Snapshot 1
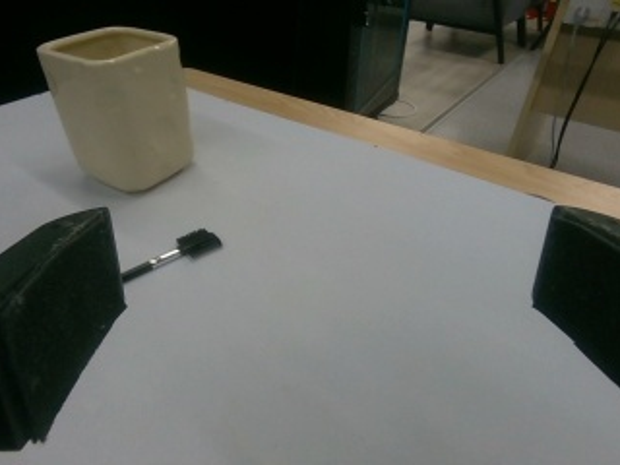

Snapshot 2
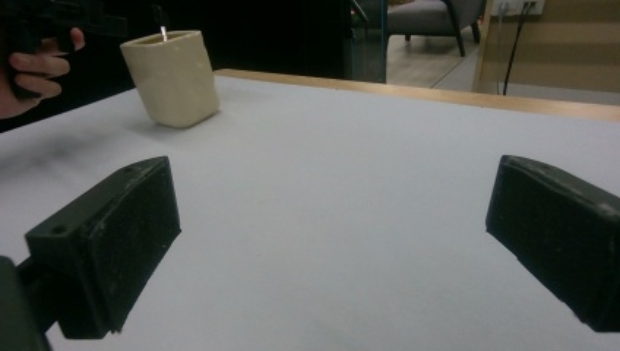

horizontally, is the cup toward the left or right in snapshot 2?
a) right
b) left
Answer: b)
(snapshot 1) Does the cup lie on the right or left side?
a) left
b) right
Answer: a)
